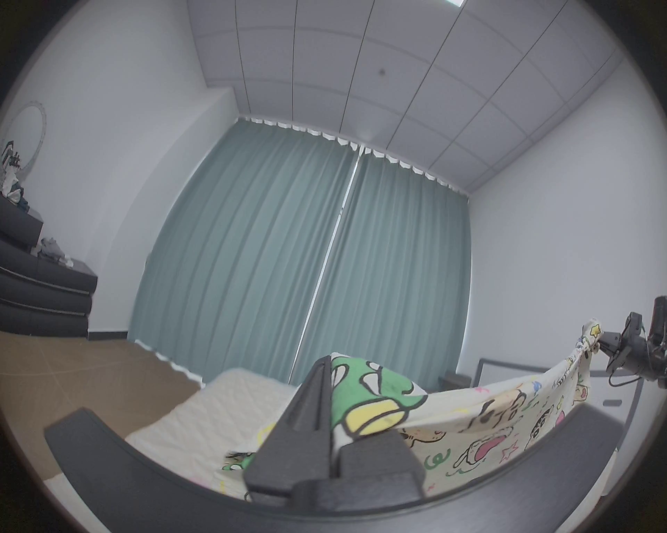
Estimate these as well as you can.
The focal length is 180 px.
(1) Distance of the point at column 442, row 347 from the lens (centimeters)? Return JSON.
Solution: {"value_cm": 152.3}
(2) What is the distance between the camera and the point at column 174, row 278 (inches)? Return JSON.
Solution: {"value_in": 51.1}
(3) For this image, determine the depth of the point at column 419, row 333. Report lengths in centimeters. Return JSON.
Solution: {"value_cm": 151.4}
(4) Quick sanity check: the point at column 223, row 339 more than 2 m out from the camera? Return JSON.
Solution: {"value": false}
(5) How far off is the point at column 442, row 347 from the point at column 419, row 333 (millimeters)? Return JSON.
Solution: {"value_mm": 345}
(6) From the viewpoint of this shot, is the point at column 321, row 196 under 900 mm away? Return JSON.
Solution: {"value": false}
